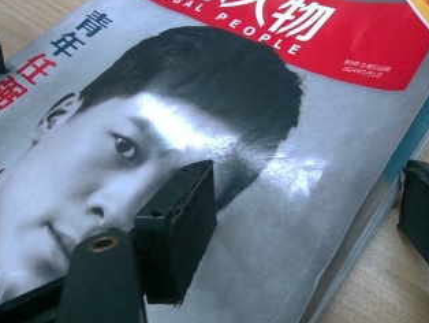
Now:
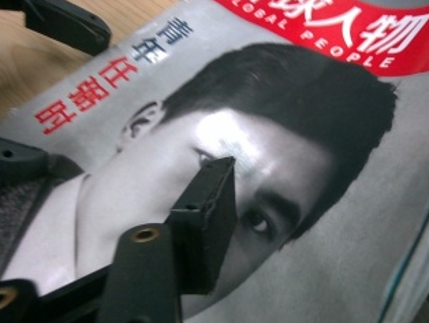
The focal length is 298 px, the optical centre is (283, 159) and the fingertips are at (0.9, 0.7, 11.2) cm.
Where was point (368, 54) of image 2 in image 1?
[278, 35]
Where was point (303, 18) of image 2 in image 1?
[219, 0]
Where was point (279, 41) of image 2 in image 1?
[195, 24]
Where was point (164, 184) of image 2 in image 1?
[81, 169]
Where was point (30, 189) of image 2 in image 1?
out of view
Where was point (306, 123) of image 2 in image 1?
[218, 103]
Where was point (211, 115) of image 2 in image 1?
[127, 100]
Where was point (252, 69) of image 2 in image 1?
[167, 52]
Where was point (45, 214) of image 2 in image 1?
out of view
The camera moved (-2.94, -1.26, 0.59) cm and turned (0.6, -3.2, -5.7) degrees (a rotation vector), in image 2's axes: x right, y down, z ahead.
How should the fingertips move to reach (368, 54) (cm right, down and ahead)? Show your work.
Same point in image 1: (278, 35)
Lens distortion: small
Without the rotation = (278, 35) rotated by (-0.6, 3.2, 5.7) degrees = (307, 39)
Shift in x = 307 - 368 = -61 px
Pixels from centre = 307 - 283 = 24 px
Depth = (focal length * move right - pixels from centre * move ahead) / shift = (298 * (-2.94) - 24 * 0.59) / (-61) = (-876.12 - 14.16) / (-61) = -890.28 / (-61) = 14.6 cm
Right of the camera = (x - centre x) * depth / focal length = (368 - 283) * 14.6 / 298 = 4.2 cm
Down from the camera = (y - centre y) * depth / focal length = (54 - 159) * 14.6 / 298 = -5.1 cm
Offset = (right, down, depth) - fingertips = (4.2, -5.1, 14.6) - (0.9, 0.7, 11.2) = (3.3, -5.8, 3.4) cm
Between the fingers? no
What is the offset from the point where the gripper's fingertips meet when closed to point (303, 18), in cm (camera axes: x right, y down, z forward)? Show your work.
Same point in image 1: (219, 0)
Lens distortion: small
Without the rotation = (219, 0) rotated by (-0.6, 3.2, 5.7) degrees = (252, 1)
Shift in x = 252 - 303 = -51 px
Pixels from centre = 252 - 283 = -31 px
Depth = (focal length * move right - pixels from centre * move ahead) / shift = (298 * (-2.94) - (-31) * 0.59) / (-51) = (-876.12 - (-18.29)) / (-51) = -857.83 / (-51) = 16.8 cm
Right of the camera = (x - centre x) * depth / focal length = (303 - 283) * 16.8 / 298 = 1.1 cm
Down from the camera = (y - centre y) * depth / focal length = (18 - 159) * 16.8 / 298 = -7.9 cm
Offset = (right, down, depth) - fingertips = (1.1, -7.9, 16.8) - (0.9, 0.7, 11.2) = (0.2, -8.6, 5.6) cm
Between the fingers? no
